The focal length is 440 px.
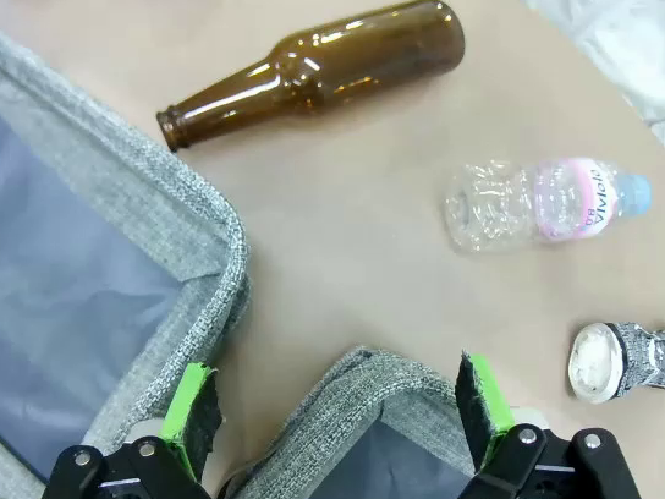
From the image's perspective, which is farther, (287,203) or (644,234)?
(644,234)

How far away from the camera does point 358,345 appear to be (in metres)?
0.264

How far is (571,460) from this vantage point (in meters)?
0.084

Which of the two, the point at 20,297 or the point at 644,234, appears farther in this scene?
the point at 644,234

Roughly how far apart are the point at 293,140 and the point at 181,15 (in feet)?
0.419

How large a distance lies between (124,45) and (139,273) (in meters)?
0.161

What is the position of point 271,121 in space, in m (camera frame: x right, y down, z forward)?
(-0.038, -0.081, 0.273)

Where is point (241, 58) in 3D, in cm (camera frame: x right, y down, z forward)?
(-6.1, -12.9, 27.5)

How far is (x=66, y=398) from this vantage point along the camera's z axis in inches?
8.78

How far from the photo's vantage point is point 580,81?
32.8 cm

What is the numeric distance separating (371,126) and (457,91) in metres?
0.076

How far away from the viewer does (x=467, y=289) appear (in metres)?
0.281

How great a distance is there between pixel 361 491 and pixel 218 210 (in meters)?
0.188

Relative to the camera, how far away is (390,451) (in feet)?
0.809

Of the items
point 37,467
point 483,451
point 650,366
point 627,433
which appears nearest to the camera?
point 483,451

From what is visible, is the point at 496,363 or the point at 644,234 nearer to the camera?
the point at 496,363

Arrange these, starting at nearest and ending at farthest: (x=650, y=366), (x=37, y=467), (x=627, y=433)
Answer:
1. (x=37, y=467)
2. (x=650, y=366)
3. (x=627, y=433)

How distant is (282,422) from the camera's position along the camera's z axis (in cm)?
24.9

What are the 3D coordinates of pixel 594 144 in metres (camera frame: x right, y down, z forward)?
(0.220, -0.087, 0.320)

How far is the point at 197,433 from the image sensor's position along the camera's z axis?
4.33 inches

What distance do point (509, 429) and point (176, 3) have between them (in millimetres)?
324

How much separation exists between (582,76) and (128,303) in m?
0.399

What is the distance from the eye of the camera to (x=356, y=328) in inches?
10.43
